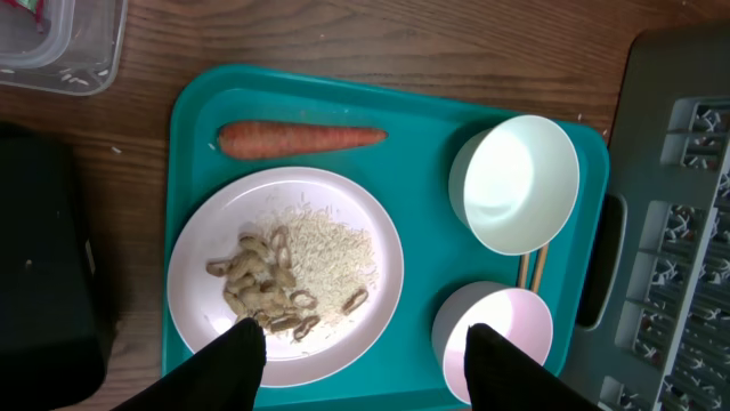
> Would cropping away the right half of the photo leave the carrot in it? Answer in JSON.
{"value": "yes"}
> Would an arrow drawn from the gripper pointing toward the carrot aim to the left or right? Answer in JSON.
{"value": "left"}
